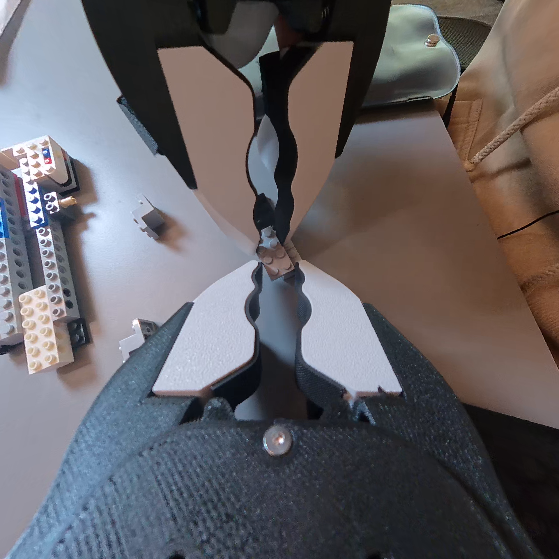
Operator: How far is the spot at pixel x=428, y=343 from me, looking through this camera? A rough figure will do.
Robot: 6 inches
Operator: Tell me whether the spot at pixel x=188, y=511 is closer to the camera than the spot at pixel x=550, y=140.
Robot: yes
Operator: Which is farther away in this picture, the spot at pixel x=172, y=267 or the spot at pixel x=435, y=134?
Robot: the spot at pixel x=435, y=134
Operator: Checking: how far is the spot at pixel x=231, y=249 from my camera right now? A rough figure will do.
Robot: 6 inches
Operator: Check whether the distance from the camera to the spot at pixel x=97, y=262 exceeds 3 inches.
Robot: yes
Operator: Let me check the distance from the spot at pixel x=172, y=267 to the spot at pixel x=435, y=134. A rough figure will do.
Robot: 9 inches
